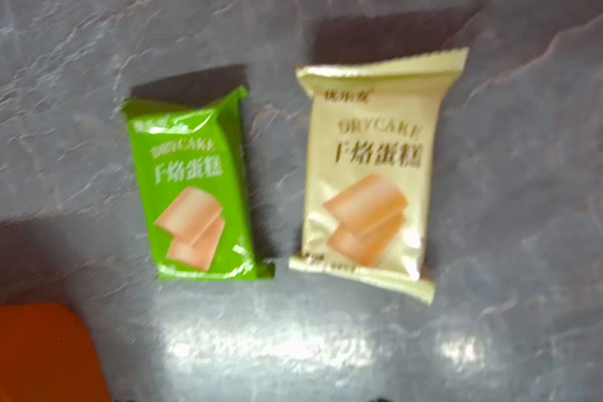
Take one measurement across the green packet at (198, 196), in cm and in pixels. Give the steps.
True size ≈ 6.6 cm
Endpoints: (185, 106), (211, 279)
Size in the image = √((211 − 185)² + (279 − 106)²) = 175 px
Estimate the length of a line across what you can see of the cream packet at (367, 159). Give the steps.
True size ≈ 7.3 cm
Endpoints: (352, 278), (381, 62)
Size in the image = √((381 − 352)² + (278 − 62)²) = 218 px
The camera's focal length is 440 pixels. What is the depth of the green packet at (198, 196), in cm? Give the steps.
Distance = focal length × true size ÷ size in the image = 440 × 6.6 ÷ 175 = 16.6 cm
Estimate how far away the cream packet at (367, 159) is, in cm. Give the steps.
Distance = focal length × true size ÷ size in the image = 440 × 7.3 ÷ 218 = 14.7 cm
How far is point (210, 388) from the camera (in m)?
0.214
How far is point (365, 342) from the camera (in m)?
0.186
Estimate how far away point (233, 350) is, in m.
0.205
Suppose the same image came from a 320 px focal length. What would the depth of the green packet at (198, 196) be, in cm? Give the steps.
Distance = focal length × true size ÷ size in the image = 320 × 6.6 ÷ 175 = 12.1 cm
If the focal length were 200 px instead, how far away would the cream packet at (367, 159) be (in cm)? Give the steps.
Distance = focal length × true size ÷ size in the image = 200 × 7.3 ÷ 218 = 6.7 cm
